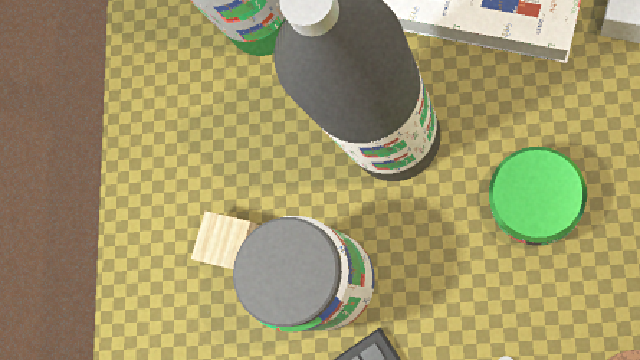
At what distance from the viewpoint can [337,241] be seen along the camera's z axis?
584 millimetres

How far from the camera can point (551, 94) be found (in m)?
0.678

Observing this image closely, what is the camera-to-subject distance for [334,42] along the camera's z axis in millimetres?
436

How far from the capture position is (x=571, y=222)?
2.030 ft

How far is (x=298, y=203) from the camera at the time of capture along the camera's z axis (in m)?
0.721

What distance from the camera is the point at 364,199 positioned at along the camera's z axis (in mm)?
706

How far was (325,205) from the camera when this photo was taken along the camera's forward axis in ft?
2.343

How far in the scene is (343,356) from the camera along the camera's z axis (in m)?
0.670
